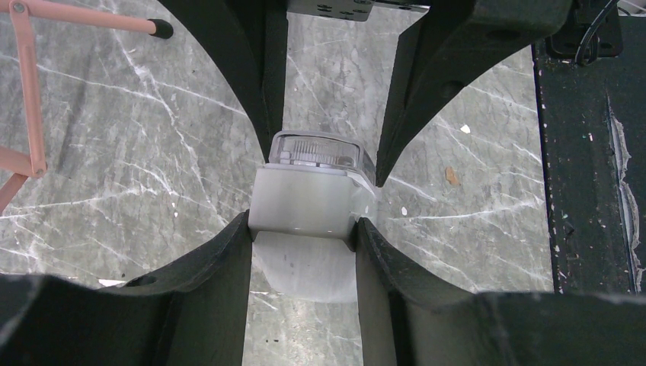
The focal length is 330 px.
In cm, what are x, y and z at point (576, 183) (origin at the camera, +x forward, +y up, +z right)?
(31.1, 0.2, 24.3)

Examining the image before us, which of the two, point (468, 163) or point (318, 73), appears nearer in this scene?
point (468, 163)

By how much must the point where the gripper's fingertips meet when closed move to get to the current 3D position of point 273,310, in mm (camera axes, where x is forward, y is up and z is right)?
(154, -98, -39)

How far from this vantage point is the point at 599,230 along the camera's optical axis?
299 millimetres

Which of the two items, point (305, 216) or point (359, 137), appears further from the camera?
point (359, 137)

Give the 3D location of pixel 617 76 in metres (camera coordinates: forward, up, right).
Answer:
(0.330, 0.110, 0.299)

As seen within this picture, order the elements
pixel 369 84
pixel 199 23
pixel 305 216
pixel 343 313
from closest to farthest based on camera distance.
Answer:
pixel 199 23
pixel 305 216
pixel 343 313
pixel 369 84

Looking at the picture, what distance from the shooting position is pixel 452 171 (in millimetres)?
322

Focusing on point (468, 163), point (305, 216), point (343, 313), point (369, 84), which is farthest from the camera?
point (369, 84)

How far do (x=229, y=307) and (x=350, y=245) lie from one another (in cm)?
5.4

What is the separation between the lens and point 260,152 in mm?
340

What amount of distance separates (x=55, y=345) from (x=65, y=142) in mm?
412

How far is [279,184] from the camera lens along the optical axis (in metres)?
0.125

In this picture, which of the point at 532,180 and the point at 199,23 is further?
the point at 532,180

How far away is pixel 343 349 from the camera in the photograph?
0.956 feet

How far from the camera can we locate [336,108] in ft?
1.136

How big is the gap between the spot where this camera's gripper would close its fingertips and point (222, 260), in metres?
0.061

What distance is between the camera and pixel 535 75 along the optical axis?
13.47 inches

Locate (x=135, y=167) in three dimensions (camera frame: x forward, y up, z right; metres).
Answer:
(0.346, 0.019, -0.198)

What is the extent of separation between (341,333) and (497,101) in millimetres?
277

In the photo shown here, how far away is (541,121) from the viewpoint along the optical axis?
32.8 centimetres

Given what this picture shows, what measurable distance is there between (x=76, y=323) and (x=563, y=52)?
1.426 ft

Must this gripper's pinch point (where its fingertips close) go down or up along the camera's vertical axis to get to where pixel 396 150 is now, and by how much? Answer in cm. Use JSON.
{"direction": "up", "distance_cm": 3.3}

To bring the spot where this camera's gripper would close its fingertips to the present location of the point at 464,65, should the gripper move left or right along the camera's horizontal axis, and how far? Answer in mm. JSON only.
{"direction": "right", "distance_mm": 48}

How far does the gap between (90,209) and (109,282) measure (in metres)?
0.080

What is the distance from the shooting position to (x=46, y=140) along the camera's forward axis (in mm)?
360

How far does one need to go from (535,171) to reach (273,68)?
29.4 centimetres
